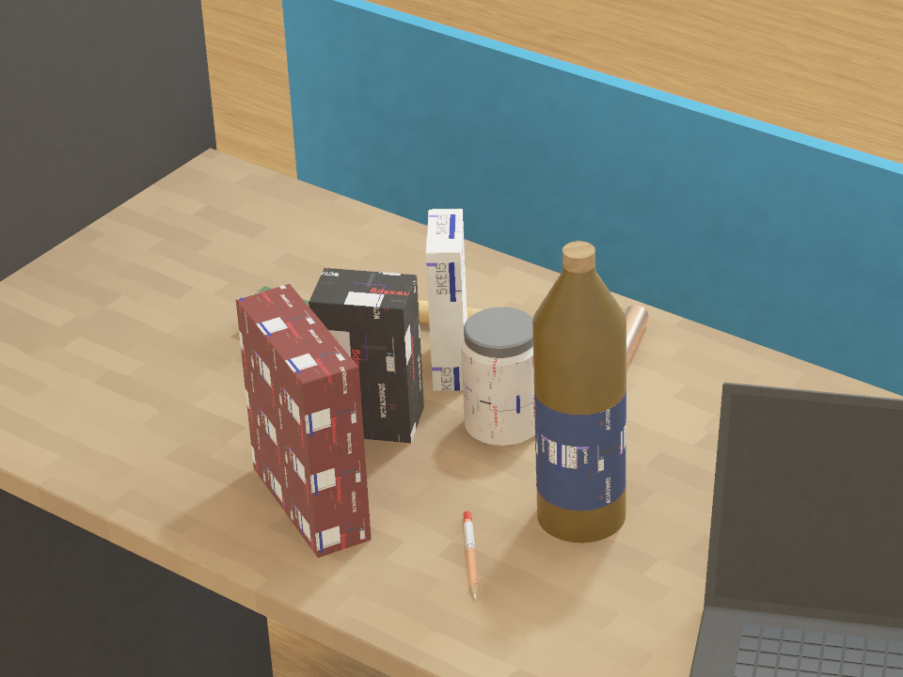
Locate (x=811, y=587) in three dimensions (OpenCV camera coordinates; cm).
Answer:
(33.3, 23.0, 223.5)

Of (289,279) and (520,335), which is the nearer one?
(520,335)

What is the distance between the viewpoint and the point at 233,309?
2725 millimetres

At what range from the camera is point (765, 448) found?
2233mm

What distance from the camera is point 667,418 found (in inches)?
99.32

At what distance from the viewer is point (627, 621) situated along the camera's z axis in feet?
7.417

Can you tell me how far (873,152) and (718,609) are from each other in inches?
107.02

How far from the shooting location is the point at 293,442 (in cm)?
231.9

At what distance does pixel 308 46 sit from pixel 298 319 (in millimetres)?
854

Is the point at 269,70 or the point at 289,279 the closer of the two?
the point at 289,279

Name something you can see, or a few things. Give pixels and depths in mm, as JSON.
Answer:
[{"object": "pencil", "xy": [470, 552], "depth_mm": 2341}, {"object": "box", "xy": [377, 344], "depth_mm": 2440}]

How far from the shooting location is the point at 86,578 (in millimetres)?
3104

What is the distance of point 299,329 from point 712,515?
0.430 meters

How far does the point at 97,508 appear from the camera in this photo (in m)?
2.434

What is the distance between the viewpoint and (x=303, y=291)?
9.023 ft

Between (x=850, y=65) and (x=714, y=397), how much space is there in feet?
8.940

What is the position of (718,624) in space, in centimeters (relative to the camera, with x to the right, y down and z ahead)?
(24.7, 26.5, 223.4)

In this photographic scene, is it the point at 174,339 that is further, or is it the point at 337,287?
the point at 174,339
